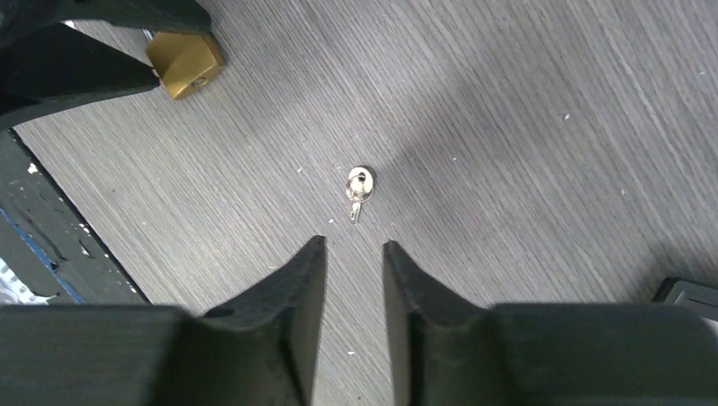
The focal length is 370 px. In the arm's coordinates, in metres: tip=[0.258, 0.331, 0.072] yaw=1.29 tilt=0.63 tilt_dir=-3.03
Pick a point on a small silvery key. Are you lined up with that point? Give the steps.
Small silvery key: pixel (360, 183)
Where the gripper would land if it went straight down: (383, 204)
Gap right in the image ≈ -0.013 m
Gap up in the image ≈ 0.011 m
Image right, in the arm's axes = (cos(yaw), sin(yaw)) = (cos(1.29), sin(1.29)) = (0.277, 0.961)
Image up, in the arm's axes = (-sin(yaw), cos(yaw)) = (-0.961, 0.277)
Move = gap right × image right + gap up × image up = -0.013 × (0.277, 0.961) + 0.011 × (-0.961, 0.277) = (-0.014, -0.009) m
Goal = tip + move = (0.258, 0.331) + (-0.014, -0.009) = (0.244, 0.322) m
Length of the move = √((-0.014)² + (-0.009)²) = 0.017 m
Lined up (within 0.02 m)? 0.017 < 0.02, so yes
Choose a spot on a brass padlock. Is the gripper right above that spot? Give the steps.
Brass padlock: pixel (185, 57)
Where the gripper would land if it went straight down: (383, 204)
Gap right in the image ≈ -0.105 m
Gap up in the image ≈ 0.077 m
Image right, in the arm's axes = (cos(yaw), sin(yaw)) = (cos(1.29), sin(1.29)) = (0.277, 0.961)
Image up, in the arm's axes = (-sin(yaw), cos(yaw)) = (-0.961, 0.277)
Move = gap right × image right + gap up × image up = -0.105 × (0.277, 0.961) + 0.077 × (-0.961, 0.277) = (-0.103, -0.080) m
Goal = tip + move = (0.258, 0.331) + (-0.103, -0.080) = (0.155, 0.251) m
Length of the move = √((-0.103)² + (-0.080)²) = 0.130 m
Lined up (within 0.02 m)? 0.130 ≥ 0.02, so no
